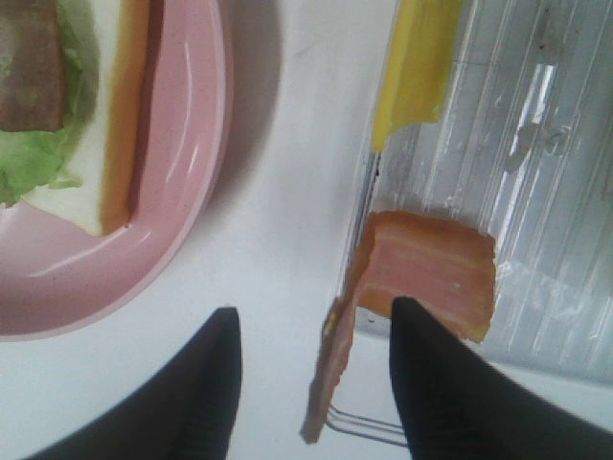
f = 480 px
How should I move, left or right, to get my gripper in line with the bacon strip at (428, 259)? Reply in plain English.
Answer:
Going by the photo, right.
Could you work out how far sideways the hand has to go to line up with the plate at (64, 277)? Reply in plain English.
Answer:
10.5 centimetres left to line up with the plate at (64, 277).
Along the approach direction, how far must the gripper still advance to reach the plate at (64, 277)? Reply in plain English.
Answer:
Approximately 8.8 centimetres.
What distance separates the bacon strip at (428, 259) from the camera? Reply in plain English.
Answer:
The depth is 17.9 centimetres.
